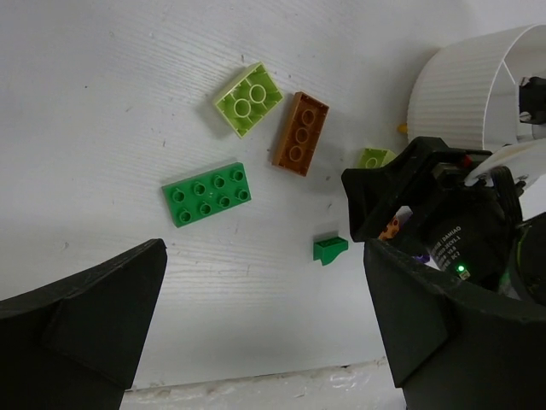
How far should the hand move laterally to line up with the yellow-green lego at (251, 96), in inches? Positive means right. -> -0.5
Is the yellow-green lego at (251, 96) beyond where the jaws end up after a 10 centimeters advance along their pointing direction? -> yes
